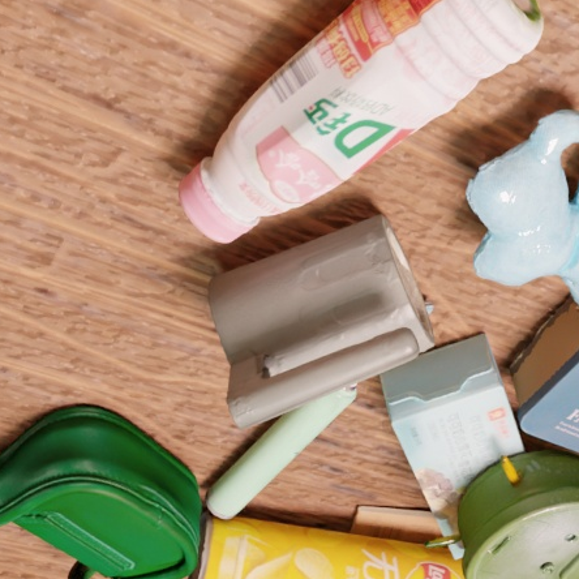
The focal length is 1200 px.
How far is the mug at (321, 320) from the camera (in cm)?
65.2
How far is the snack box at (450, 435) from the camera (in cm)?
81.2
